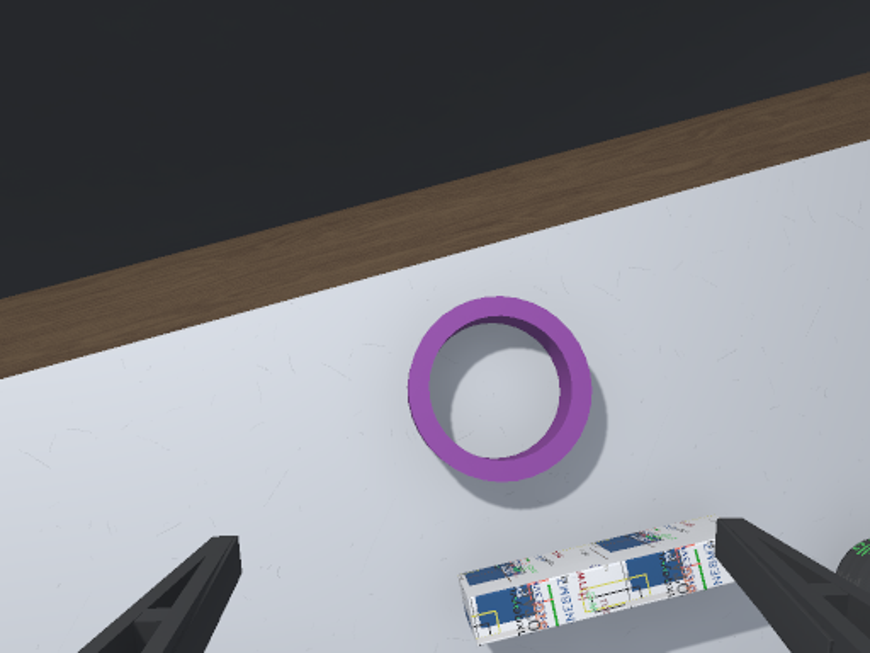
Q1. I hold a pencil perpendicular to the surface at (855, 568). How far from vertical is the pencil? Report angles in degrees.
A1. 90 deg

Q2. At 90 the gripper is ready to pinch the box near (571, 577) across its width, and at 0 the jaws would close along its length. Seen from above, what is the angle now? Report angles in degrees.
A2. 10 deg

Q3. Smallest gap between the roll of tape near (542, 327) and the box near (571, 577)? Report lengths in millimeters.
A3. 44 millimeters

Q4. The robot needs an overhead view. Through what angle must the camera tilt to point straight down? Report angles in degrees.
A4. 10 deg

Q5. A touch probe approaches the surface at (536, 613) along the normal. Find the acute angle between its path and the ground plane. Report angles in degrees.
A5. 90 deg

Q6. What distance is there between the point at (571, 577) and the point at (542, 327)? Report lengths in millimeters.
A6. 124 millimeters

